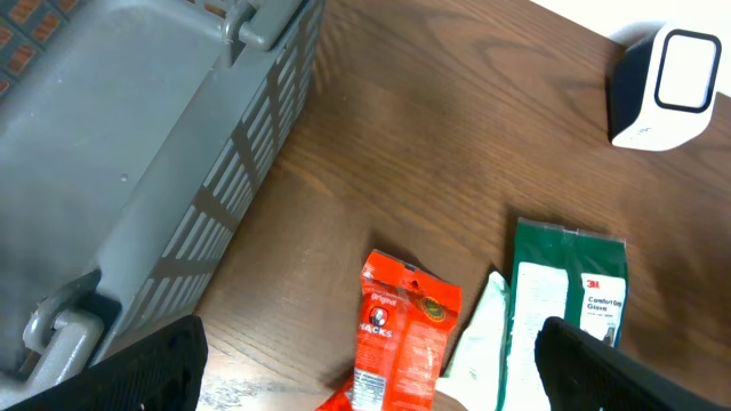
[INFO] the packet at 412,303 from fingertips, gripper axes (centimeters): right 4; down 17; forward 21
